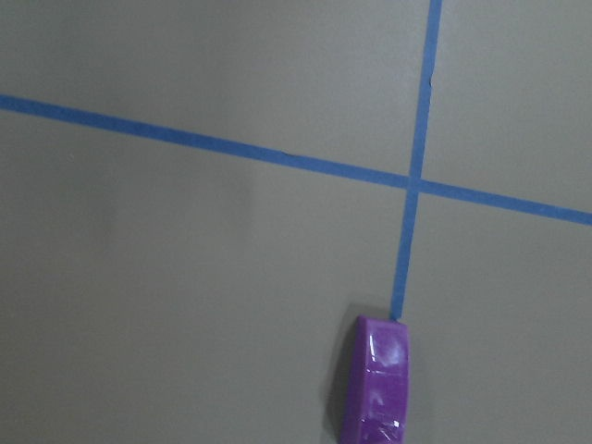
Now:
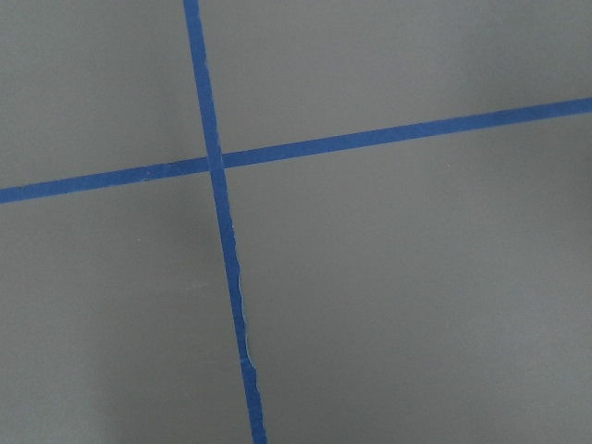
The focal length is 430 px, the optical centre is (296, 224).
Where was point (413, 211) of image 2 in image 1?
[24, 189]
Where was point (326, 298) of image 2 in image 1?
out of view
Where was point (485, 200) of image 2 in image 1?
[102, 203]
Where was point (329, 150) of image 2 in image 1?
out of view
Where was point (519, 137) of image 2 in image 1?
[158, 156]
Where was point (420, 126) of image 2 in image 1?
[63, 111]
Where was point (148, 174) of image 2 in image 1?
out of view
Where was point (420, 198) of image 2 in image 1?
[37, 179]
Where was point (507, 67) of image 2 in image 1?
[170, 89]
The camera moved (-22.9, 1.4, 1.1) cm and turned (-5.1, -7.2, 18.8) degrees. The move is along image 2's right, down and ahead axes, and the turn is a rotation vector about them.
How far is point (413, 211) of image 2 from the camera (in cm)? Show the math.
Same point in image 1: (24, 189)
Lens distortion: small
Corrected for the turn = (24, 189) rotated by (5.1, 7.2, -18.8) degrees = (90, 230)
Parallax in x = 90 − 413 = -323 px
Pixels from centre = 90 − 296 = -206 px
Depth = (focal length × move right − pixels from centre × move ahead) ÷ parallax = (430 × (-22.9) − (-206) × 1.1) ÷ (-323) = (-9847 − (-226.6)) ÷ (-323) = -9620.4 ÷ (-323) = 29.8 cm
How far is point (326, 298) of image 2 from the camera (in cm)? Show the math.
Same point in image 1: out of view, so can't triangulate
Estimated depth ≈ 29.9 cm
